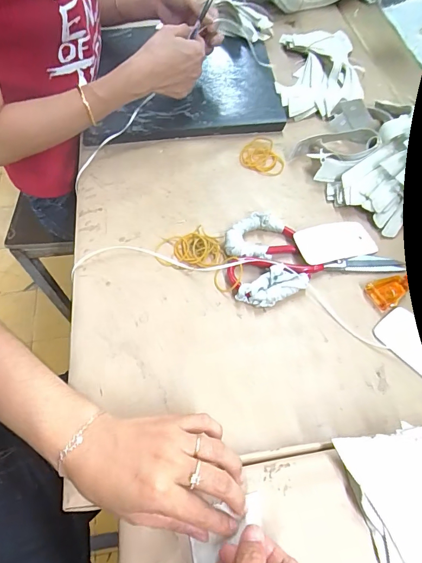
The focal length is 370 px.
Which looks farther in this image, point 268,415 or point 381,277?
point 381,277

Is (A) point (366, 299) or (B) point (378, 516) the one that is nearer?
(B) point (378, 516)

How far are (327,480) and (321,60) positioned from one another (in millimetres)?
658

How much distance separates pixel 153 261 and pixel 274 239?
0.16 m

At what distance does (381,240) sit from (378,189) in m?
0.07

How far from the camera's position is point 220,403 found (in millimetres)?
379

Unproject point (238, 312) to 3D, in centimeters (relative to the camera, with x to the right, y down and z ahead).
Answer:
(3.2, 3.6, 43.1)

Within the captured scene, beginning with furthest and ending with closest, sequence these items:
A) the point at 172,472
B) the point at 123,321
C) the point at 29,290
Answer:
the point at 29,290, the point at 123,321, the point at 172,472

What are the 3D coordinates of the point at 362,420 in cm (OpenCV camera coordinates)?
(15.1, 13.8, 37.1)

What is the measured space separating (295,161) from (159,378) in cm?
36.7

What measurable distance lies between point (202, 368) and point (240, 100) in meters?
0.43

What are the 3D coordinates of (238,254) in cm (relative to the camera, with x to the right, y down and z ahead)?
(3.3, -3.3, 45.0)

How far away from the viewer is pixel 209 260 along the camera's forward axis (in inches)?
18.13

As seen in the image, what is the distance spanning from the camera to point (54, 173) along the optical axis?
604mm

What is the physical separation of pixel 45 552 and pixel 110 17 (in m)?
0.72

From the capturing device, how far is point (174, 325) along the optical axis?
0.42 metres

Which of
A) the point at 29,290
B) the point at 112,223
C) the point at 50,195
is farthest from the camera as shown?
the point at 29,290

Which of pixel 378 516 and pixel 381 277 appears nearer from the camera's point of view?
pixel 378 516

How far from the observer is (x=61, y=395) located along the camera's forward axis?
30.4 cm

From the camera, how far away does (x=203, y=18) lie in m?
0.50

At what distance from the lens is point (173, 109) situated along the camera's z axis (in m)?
0.58

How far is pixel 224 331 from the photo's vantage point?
41.8 cm

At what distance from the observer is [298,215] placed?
1.648ft
